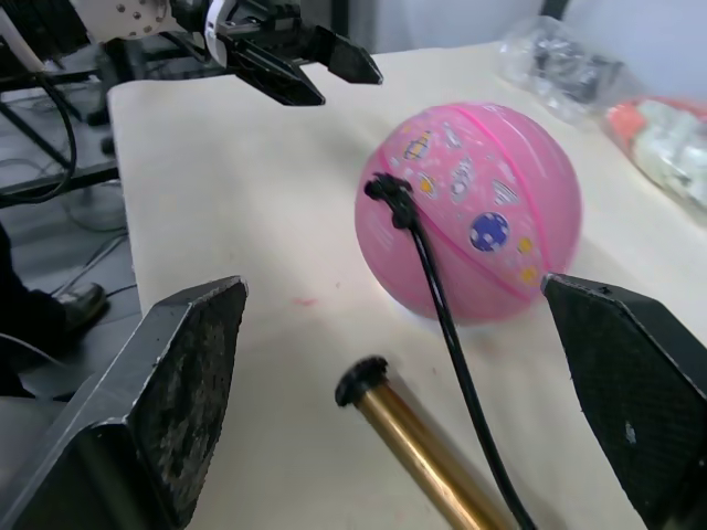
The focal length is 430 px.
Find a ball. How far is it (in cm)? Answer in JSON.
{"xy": [494, 184], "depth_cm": 26.7}
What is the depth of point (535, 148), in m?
0.28
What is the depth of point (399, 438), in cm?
28.6
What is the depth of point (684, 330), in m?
0.07
